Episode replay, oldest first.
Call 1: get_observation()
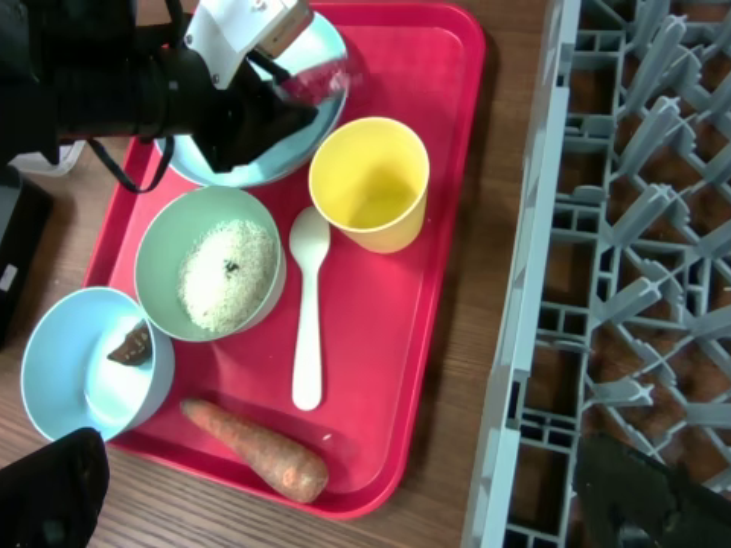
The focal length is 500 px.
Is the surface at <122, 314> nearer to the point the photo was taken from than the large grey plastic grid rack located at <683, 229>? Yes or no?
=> No
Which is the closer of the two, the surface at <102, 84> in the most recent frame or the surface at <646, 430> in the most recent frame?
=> The surface at <102, 84> in the most recent frame
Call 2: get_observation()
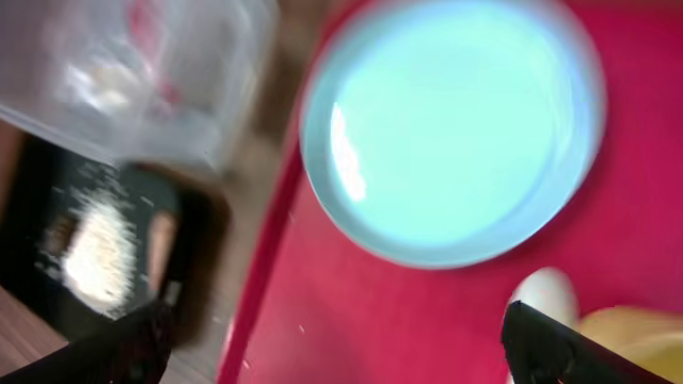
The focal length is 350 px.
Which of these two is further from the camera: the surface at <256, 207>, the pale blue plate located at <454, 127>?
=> The surface at <256, 207>
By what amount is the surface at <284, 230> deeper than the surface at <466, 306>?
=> About 5.8 centimetres
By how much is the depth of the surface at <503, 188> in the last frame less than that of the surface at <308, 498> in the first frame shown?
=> 9.7 centimetres
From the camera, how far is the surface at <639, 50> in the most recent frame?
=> About 20.1 centimetres
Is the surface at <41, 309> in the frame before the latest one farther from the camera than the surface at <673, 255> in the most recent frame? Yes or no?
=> Yes
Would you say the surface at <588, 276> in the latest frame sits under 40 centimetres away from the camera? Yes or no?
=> Yes
